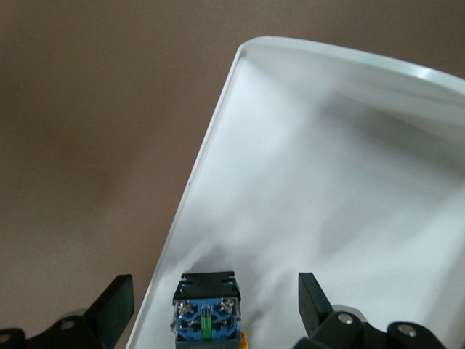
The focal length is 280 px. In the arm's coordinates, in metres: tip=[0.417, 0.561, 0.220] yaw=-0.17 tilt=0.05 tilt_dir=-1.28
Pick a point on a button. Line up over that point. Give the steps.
Button: at (207, 305)
Going straight down, the gripper lands at: (215, 277)
Offset right in the picture ~ -0.005 m
Offset up in the picture ~ -0.009 m
Picture right, in the arm's axes = (cos(yaw), sin(yaw)) = (cos(-0.17), sin(-0.17)) = (0.986, -0.169)
Picture up, in the arm's axes = (-sin(yaw), cos(yaw)) = (0.169, 0.986)
Move = offset right * picture right + offset up * picture up = -0.005 * (0.986, -0.169) + (-0.009) * (0.169, 0.986) = (-0.006, -0.008) m
Target = tip + move = (0.417, 0.561) + (-0.006, -0.008) = (0.411, 0.553) m
Distance to move = sqrt((-0.006)**2 + (-0.008)**2) = 0.010 m
Lined up before the move (within 0.02 m)? 0.010 < 0.02, so yes
